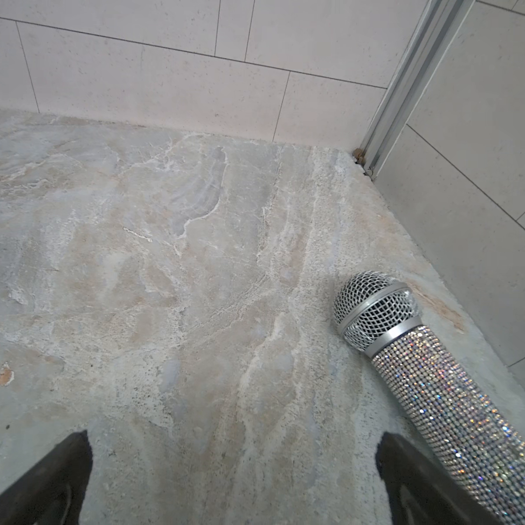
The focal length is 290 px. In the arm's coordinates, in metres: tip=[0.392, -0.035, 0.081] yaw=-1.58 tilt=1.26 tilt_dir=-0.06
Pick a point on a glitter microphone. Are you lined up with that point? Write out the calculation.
Glitter microphone: at (440, 386)
Going straight down, the gripper lands at: (213, 495)
Gap right in the image ≈ 0.119 m
Gap up in the image ≈ 0.044 m
Image right, in the arm's axes = (cos(yaw), sin(yaw)) = (cos(-1.58), sin(-1.58)) = (-0.009, -1.000)
Image up, in the arm's axes = (-sin(yaw), cos(yaw)) = (1.000, -0.009)
Move = gap right × image right + gap up × image up = 0.119 × (-0.009, -1.000) + 0.044 × (1.000, -0.009) = (0.043, -0.119) m
Goal = tip + move = (0.392, -0.035) + (0.043, -0.119) = (0.435, -0.154) m
Distance to move = √(0.043² + (-0.119)²) = 0.127 m
Lined up (within 0.02 m)? 0.127 ≥ 0.02, so no
